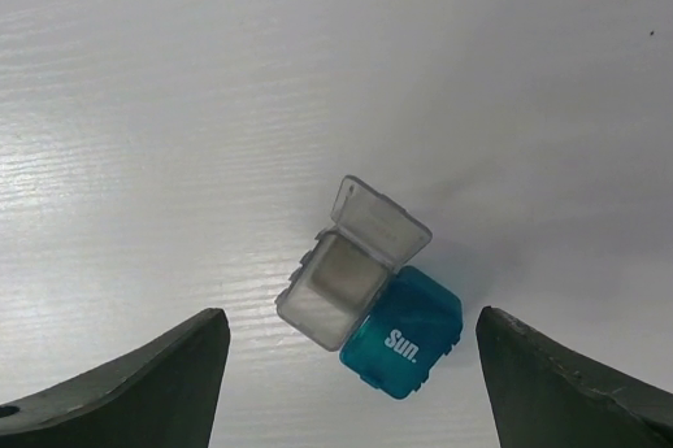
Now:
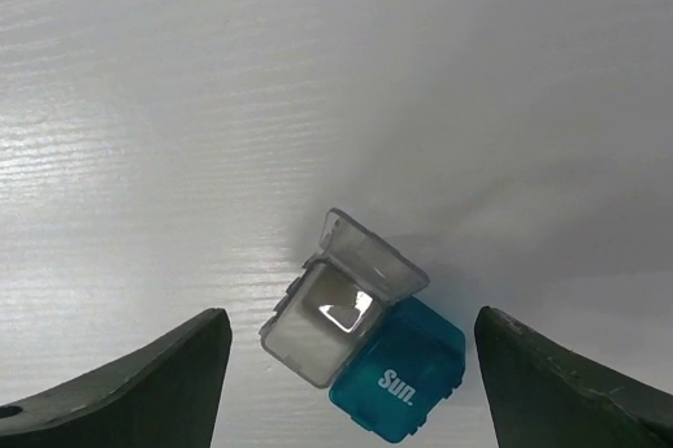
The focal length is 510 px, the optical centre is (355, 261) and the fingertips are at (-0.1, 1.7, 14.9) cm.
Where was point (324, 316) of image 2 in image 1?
[332, 288]
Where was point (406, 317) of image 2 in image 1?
[408, 281]
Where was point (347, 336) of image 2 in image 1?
[354, 306]
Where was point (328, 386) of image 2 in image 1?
[339, 348]
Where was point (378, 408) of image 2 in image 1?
[385, 367]
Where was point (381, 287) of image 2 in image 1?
[386, 253]
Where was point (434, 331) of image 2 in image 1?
[434, 295]
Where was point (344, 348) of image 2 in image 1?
[352, 317]
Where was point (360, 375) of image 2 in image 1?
[368, 337]
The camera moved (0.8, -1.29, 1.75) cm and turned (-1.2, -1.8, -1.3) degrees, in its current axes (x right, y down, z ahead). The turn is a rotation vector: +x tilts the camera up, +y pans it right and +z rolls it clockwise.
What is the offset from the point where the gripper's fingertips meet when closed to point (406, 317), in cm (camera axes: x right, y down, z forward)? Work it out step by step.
In image 1: (408, 281)
Lens distortion: small
Corrected for the turn = (408, 281) rotated by (1.2, 1.8, 1.3) degrees = (424, 272)
Disparity in y = 272 − 317 = -45 px
Pixels from centre = 272 − 261 = 11 px
Depth = (focal length × move down − pixels from centre × move ahead) ÷ disparity = (510 × (-1.29) − 11 × 1.75) ÷ (-45) = (-657.9 − 19.25) ÷ (-45) = -677.15 ÷ (-45) = 15.0 cm
Right of the camera = (x − centre x) × depth ÷ focal length = (406 − 355) × 15.0 ÷ 510 = 1.5 cm
Down from the camera = (y − centre y) × depth ÷ focal length = (317 − 261) × 15.0 ÷ 510 = 1.6 cm
From the fingertips = (right, down, depth) − fingertips = (1.5, 1.6, 15.0) − (-0.1, 1.7, 14.9) = (1.6, -0.1, 0.1) cm
Between the fingers? yes
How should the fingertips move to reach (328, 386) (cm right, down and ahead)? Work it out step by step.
In image 1: (339, 348)
Lens distortion: small
Corrected for the turn = (339, 348) rotated by (1.2, 1.8, 1.3) degrees = (353, 337)
Disparity in y = 337 − 386 = -49 px
Pixels from centre = 337 − 261 = 76 px
Depth = (focal length × move down − pixels from centre × move ahead) ÷ disparity = (510 × (-1.29) − 76 × 1.75) ÷ (-49) = (-657.9 − 133) ÷ (-49) = -790.9 ÷ (-49) = 16.1 cm
Right of the camera = (x − centre x) × depth ÷ focal length = (328 − 355) × 16.1 ÷ 510 = -0.9 cm
Down from the camera = (y − centre y) × depth ÷ focal length = (386 − 261) × 16.1 ÷ 510 = 3.9 cm
From the fingertips = (right, down, depth) − fingertips = (-0.9, 3.9, 16.1) − (-0.1, 1.7, 14.9) = (-0.8, 2.2, 1.2) cm
Between the fingers? no
